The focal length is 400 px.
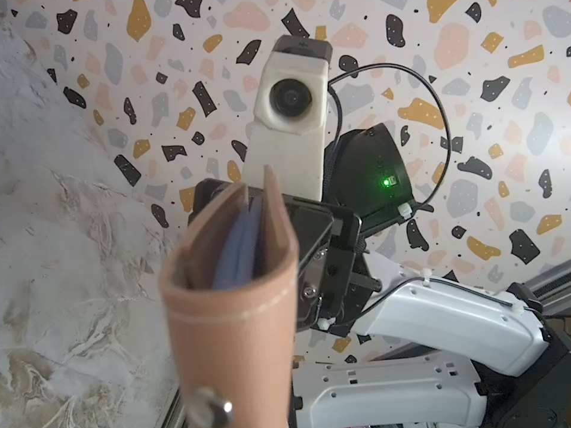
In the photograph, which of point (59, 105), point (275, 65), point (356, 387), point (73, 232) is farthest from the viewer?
point (59, 105)

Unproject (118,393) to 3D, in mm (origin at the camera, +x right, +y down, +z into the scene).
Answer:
(-183, 183, 419)

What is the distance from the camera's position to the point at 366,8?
24.66 inches

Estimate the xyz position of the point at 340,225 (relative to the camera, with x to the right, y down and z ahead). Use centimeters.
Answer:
(3.1, 0.7, 24.1)

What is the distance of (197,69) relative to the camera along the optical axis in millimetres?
659

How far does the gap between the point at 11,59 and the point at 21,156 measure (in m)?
0.17

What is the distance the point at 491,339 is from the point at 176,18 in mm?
597

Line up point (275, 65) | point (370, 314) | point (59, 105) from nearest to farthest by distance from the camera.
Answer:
1. point (275, 65)
2. point (370, 314)
3. point (59, 105)

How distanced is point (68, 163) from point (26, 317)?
236 mm

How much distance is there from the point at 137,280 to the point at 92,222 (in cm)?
9.5

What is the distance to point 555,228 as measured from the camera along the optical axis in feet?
2.32

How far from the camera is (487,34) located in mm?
630

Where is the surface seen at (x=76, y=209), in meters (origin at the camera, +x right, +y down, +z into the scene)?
(-0.276, -0.005, 0.502)

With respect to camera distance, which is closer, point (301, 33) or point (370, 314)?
point (370, 314)

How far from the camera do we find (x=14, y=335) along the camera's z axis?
345mm

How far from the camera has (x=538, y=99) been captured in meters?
0.65

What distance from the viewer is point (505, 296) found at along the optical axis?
418 millimetres

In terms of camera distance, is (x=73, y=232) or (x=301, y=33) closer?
(x=73, y=232)

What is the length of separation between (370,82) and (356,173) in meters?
0.41

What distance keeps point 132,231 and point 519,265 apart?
64.5cm

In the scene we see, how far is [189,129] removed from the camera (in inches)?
27.07

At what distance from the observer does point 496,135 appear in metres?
0.67

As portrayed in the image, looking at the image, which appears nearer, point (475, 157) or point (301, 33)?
point (301, 33)
